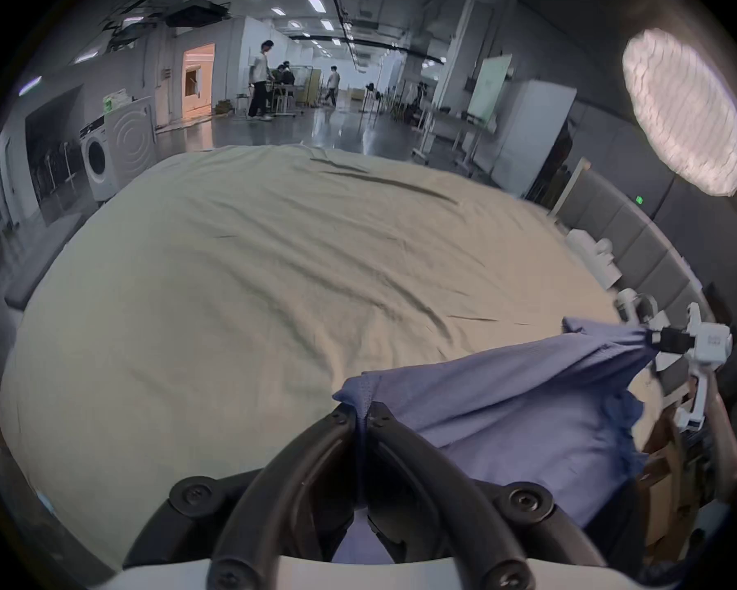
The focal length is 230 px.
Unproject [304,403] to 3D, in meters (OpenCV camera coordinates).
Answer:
(-0.063, 0.107, 0.208)

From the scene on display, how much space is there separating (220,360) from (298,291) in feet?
0.430

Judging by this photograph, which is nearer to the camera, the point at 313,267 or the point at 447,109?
the point at 313,267

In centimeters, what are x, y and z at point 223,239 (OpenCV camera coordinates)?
(-24.6, -9.6, 33.9)

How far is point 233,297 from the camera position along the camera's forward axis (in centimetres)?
27.0

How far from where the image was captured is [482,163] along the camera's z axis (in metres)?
3.244

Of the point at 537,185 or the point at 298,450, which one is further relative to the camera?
the point at 537,185

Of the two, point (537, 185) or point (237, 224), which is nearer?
point (237, 224)

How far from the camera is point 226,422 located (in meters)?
0.176

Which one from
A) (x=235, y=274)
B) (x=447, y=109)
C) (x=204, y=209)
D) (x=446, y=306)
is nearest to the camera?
(x=235, y=274)

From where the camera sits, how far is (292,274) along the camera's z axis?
31.5cm

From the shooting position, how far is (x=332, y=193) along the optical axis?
501 millimetres

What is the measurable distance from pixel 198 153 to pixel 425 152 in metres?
3.310

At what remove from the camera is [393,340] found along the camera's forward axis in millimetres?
278

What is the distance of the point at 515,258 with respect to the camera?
0.496 m

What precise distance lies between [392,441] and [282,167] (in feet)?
2.328

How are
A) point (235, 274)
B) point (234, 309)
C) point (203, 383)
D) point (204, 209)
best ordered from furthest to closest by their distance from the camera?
1. point (204, 209)
2. point (235, 274)
3. point (234, 309)
4. point (203, 383)

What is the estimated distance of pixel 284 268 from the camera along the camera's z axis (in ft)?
1.050

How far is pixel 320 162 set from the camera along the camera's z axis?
64.2cm

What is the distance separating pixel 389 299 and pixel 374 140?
12.177ft

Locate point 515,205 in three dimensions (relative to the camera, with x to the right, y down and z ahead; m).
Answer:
(0.629, -0.391, 0.826)

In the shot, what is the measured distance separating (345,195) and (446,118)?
111.24 inches

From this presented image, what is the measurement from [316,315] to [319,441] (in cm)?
21.6
